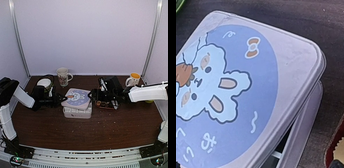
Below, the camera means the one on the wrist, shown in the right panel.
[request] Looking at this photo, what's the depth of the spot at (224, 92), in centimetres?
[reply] Roughly 17.7 cm from the viewpoint.
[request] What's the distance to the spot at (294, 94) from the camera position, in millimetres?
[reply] Maybe 149 mm.
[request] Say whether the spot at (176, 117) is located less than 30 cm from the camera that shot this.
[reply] Yes.
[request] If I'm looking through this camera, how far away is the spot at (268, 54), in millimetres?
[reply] Somewhere near 174 mm.
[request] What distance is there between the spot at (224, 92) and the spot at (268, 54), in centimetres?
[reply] Estimated: 5.3 cm.
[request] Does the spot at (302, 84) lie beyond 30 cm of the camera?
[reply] No.
